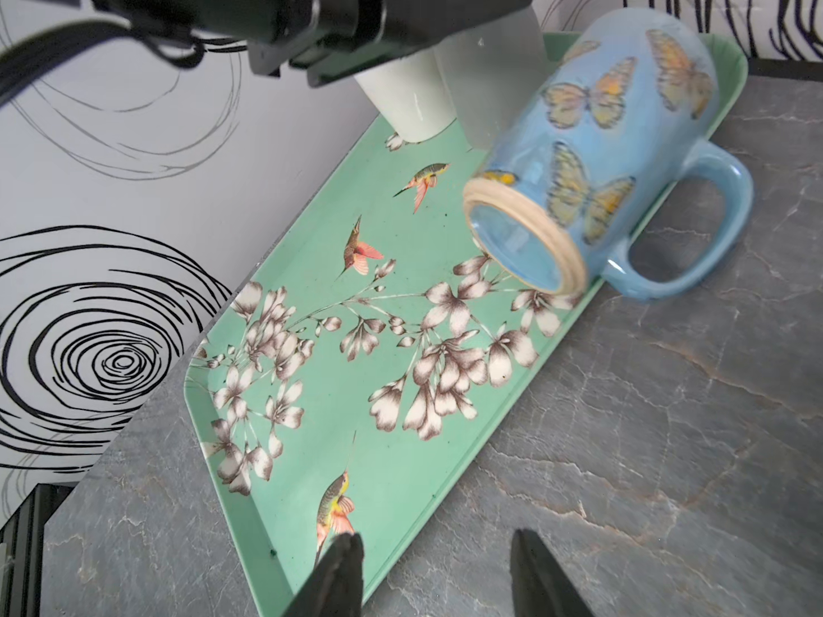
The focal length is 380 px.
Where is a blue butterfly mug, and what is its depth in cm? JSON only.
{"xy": [606, 136], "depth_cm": 16.6}
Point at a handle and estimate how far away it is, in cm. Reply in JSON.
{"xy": [707, 162], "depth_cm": 18.4}
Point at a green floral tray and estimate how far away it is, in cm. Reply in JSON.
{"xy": [355, 382], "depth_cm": 28.8}
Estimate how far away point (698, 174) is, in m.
0.19
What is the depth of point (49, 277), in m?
0.39
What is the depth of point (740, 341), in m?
0.18
